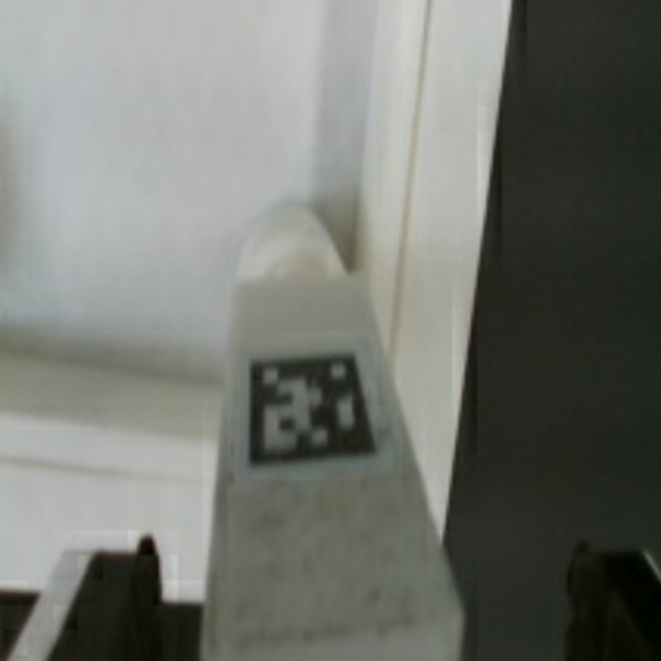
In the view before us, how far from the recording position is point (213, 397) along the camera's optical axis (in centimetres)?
15.0

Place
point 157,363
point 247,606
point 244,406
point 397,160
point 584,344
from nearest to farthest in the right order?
point 247,606 → point 244,406 → point 397,160 → point 157,363 → point 584,344

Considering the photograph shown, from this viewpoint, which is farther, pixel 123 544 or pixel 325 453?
pixel 123 544

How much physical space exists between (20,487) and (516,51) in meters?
0.157

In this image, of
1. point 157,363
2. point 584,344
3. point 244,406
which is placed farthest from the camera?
point 584,344

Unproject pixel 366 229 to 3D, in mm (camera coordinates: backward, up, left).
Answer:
(-140, 16, -10)

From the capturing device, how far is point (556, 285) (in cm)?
17.0

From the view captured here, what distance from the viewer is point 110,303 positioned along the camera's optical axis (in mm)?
146

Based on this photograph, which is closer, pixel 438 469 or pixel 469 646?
pixel 438 469

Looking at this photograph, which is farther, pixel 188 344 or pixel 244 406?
pixel 188 344

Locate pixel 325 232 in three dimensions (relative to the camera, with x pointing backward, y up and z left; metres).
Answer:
(-0.144, 0.016, 0.001)

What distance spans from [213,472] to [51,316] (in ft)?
0.185

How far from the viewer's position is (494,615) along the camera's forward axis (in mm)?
188

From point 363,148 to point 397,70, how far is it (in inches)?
1.14

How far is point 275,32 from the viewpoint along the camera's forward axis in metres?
0.142

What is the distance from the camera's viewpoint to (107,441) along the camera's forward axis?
0.418ft

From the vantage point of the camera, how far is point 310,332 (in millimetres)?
100

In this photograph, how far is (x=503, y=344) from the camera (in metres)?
0.170

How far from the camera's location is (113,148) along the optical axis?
0.140 meters

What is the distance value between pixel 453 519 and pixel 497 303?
46 mm

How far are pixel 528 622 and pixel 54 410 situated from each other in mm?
168

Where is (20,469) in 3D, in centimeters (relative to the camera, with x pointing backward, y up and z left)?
(-12.5, -2.0, 7.8)

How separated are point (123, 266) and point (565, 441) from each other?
15.5 centimetres
